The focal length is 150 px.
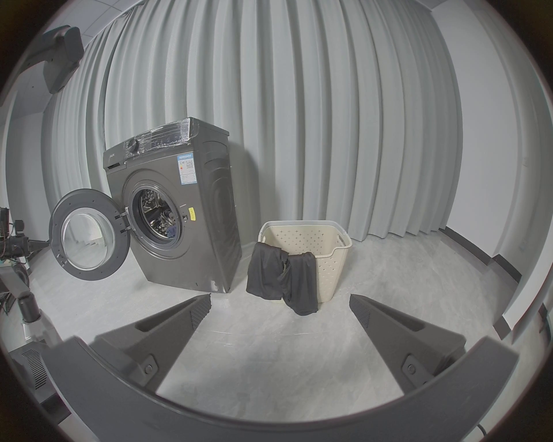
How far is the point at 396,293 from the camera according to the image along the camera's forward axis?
2.221 ft

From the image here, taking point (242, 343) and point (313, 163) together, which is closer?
point (242, 343)

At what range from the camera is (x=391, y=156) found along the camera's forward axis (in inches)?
36.76

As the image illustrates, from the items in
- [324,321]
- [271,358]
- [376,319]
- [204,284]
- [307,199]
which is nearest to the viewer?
[376,319]

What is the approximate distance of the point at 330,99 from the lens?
2.702 feet

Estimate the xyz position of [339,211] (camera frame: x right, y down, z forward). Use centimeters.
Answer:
(48.3, -7.2, 111.0)

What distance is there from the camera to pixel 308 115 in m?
0.86

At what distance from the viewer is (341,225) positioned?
44.72 inches

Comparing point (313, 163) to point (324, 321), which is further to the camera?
point (313, 163)

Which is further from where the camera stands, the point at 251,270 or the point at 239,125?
the point at 239,125

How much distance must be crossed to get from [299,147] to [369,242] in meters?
0.99

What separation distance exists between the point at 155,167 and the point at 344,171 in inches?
43.52

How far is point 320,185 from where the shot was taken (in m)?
1.01

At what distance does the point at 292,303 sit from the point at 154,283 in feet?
3.02

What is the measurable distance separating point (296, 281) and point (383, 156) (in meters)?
1.12

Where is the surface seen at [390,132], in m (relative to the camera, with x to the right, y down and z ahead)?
(0.859, -0.669, 0.864)

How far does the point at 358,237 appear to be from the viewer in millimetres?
1198

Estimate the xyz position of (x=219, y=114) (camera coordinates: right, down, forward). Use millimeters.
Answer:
(-384, -710, 836)

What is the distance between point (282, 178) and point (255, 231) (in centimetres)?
46.8

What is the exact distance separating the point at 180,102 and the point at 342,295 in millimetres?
1658

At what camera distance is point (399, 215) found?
3.734 feet

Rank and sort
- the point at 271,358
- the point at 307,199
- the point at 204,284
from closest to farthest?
1. the point at 271,358
2. the point at 204,284
3. the point at 307,199

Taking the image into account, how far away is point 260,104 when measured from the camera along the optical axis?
79.7 cm
